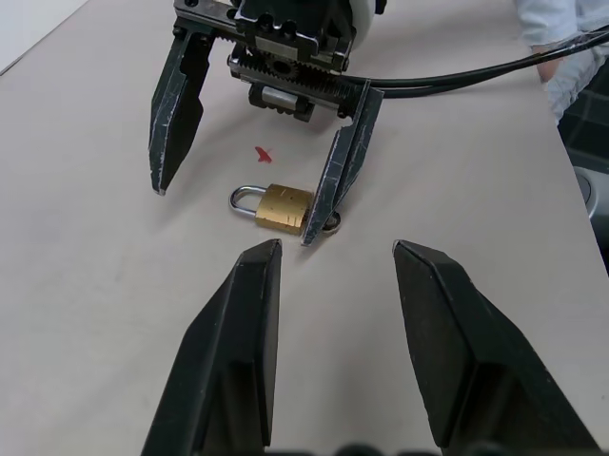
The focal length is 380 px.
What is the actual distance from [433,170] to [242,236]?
0.333 ft

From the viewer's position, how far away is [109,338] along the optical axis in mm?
145

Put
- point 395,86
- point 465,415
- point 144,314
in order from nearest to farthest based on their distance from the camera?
1. point 465,415
2. point 144,314
3. point 395,86

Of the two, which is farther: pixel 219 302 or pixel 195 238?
pixel 195 238

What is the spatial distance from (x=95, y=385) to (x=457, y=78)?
0.247m

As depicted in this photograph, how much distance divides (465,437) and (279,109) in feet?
0.518

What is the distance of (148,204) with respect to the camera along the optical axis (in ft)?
0.607

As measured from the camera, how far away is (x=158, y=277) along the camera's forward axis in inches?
6.33

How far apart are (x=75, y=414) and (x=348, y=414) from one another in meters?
0.094

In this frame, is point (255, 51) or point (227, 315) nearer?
point (227, 315)

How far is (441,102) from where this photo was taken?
226 millimetres

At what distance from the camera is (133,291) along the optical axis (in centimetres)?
15.7

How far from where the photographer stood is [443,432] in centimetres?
7.1

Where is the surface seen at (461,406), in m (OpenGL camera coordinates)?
(0.028, -0.031, -0.066)

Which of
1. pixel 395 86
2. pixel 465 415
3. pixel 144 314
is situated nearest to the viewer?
pixel 465 415

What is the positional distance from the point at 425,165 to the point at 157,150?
0.129 m

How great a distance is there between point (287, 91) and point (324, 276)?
3.43 inches

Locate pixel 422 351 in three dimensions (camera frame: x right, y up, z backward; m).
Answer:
(0.026, -0.027, -0.083)

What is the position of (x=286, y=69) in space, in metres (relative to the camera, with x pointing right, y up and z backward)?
(-0.008, 0.071, -0.167)

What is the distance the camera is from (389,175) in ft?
0.627

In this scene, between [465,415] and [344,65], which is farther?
[344,65]

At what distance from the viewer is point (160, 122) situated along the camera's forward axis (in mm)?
154

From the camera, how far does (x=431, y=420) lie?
7.7cm
